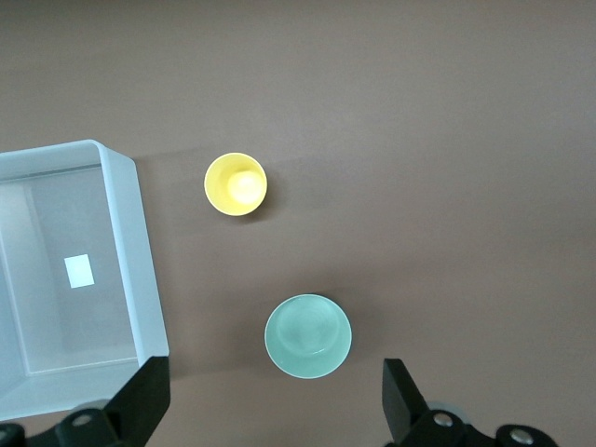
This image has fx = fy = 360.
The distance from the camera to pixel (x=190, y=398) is 21.7 inches.
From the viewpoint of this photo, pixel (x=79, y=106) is 20.3 inches away.
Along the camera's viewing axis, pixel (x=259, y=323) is 21.3 inches out.
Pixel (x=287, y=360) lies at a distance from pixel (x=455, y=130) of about 16.2 inches.
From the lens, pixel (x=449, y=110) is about 20.3 inches away.
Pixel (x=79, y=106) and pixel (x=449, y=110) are 21.0 inches apart.
